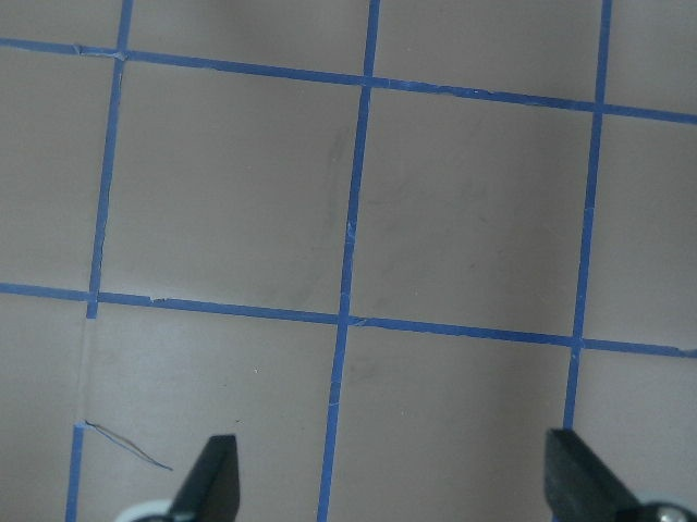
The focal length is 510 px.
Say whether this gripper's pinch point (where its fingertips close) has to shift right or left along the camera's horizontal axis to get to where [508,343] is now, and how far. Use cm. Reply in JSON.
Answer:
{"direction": "right", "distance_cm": 14.6}

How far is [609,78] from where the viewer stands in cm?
51.3

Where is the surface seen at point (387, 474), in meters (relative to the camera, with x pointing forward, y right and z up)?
(0.505, 0.036, -0.214)

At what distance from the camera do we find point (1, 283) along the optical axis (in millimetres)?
492

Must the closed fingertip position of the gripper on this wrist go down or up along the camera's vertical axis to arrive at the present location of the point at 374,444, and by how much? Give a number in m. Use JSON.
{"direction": "down", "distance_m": 0.125}

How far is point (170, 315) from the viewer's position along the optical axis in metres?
0.498

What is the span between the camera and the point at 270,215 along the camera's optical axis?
19.72 inches

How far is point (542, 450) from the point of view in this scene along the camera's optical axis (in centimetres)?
51.1

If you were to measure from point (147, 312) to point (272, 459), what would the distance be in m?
0.190

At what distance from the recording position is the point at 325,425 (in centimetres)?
50.3

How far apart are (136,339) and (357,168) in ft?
0.904

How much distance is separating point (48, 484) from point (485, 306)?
0.466m

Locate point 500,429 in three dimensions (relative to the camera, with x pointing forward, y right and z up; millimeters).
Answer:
(509, 150, -169)

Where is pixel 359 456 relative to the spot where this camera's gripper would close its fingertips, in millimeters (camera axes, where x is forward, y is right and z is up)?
(344, -3, -137)

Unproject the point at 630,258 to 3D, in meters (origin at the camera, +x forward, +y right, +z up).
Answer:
(0.514, 0.284, 0.003)

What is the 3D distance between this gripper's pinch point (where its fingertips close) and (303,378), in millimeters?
352

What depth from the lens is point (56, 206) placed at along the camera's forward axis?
1.619 feet

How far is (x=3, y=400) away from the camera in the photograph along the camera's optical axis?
0.492m

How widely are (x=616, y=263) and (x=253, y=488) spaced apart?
16.90 inches

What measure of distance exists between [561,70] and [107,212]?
0.474 meters

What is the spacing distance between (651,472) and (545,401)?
0.135 metres

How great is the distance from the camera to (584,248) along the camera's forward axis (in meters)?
0.512
